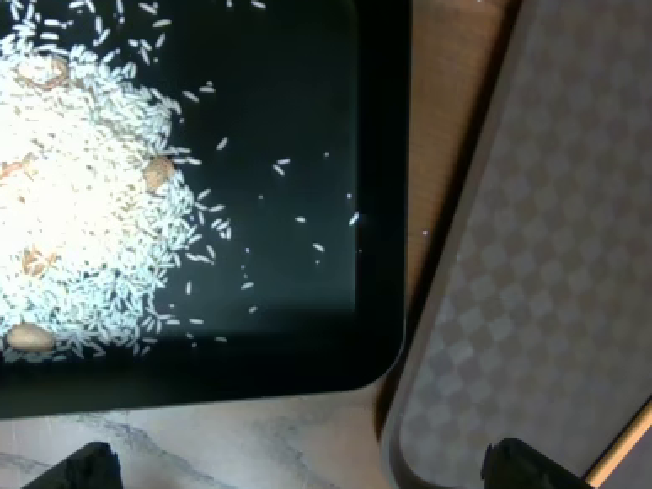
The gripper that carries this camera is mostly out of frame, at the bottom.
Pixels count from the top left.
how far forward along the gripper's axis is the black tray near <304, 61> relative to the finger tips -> 19.1 centimetres
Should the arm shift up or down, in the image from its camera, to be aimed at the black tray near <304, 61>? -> up
